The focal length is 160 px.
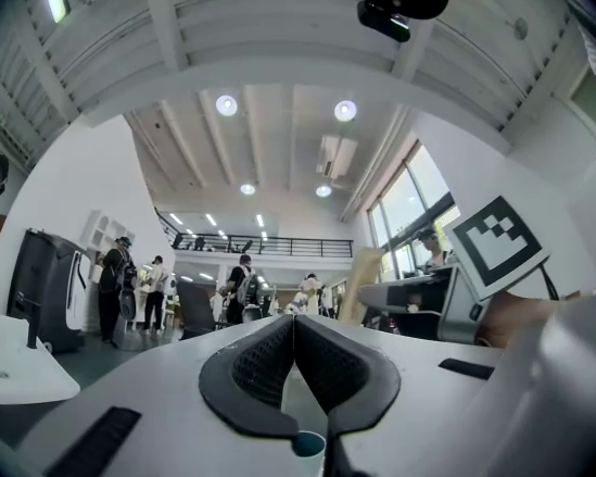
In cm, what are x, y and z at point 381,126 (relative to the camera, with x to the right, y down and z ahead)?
(254.0, -331.9, 406.1)

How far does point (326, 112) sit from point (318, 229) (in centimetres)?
412.9

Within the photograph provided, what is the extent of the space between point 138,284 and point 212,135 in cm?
484.0

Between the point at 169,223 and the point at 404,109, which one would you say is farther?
the point at 169,223

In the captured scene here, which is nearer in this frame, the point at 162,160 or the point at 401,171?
the point at 401,171

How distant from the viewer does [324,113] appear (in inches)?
156.58

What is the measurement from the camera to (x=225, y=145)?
197.01 inches

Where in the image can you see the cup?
(308,443)

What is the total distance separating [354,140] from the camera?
13.434 ft

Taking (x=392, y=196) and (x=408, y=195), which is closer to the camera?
(x=408, y=195)

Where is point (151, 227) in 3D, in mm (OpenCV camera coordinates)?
(-3603, -251, 3184)

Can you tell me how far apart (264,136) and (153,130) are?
3.944 meters

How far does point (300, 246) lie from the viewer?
6.207m

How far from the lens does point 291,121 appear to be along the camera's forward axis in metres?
4.301

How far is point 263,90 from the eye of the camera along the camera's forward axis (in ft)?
11.397

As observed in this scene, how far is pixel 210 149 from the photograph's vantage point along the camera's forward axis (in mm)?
5038

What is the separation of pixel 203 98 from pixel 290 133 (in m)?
2.826

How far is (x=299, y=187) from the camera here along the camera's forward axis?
21.876 feet
